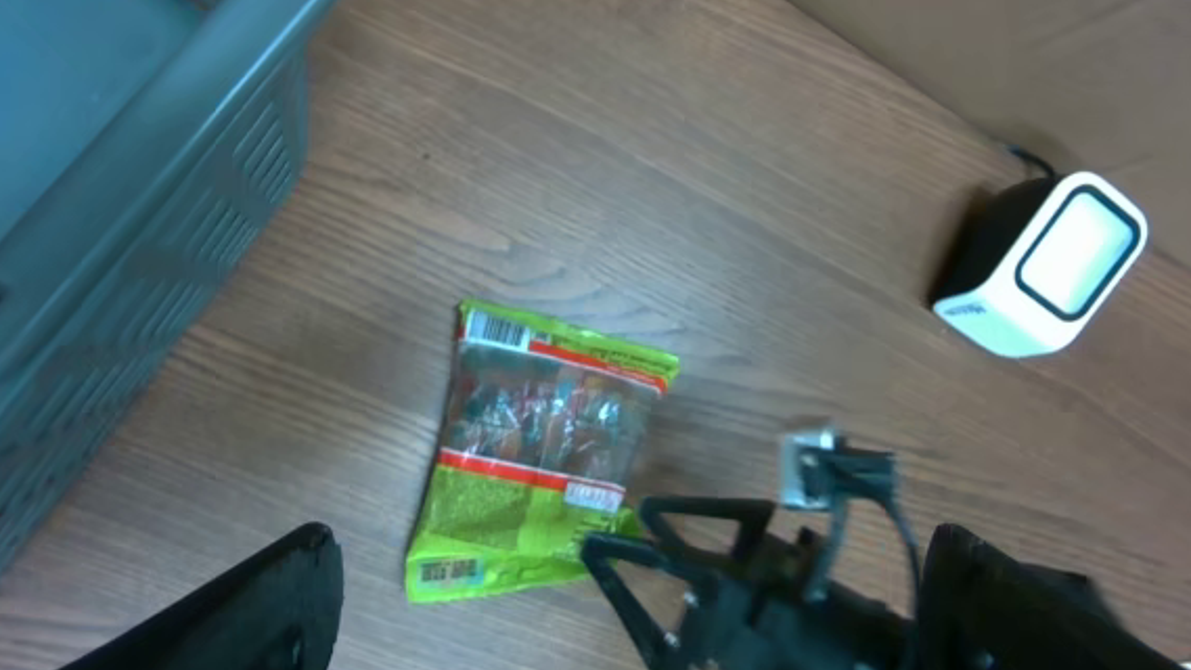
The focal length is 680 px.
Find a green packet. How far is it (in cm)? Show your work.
Location: (559, 386)
Edges: (515, 588), (571, 324)
Size in the image = √((571 − 515)² + (588 − 324)²) = 270 px
Physical size ≈ 16.1 cm
Depth = focal length × physical size / size in the image = 680 × 16.1 / 270 = 40.5 cm
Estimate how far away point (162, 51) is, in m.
0.37
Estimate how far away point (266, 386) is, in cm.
39.2
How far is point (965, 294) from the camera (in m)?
0.49
